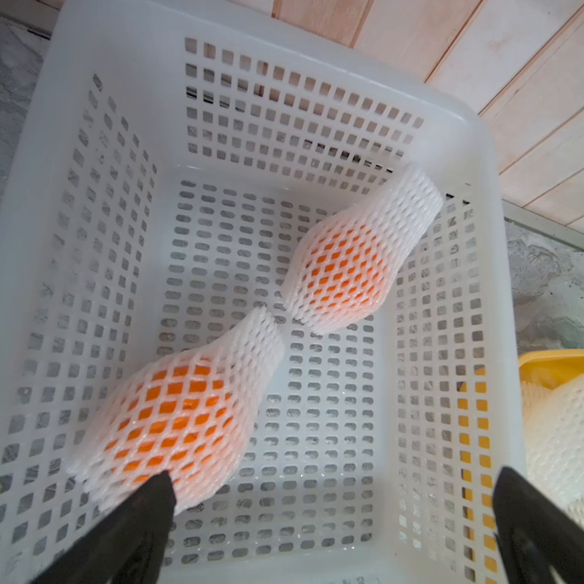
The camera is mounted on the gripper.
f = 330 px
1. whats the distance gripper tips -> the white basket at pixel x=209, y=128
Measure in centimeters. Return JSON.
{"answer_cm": 22.6}
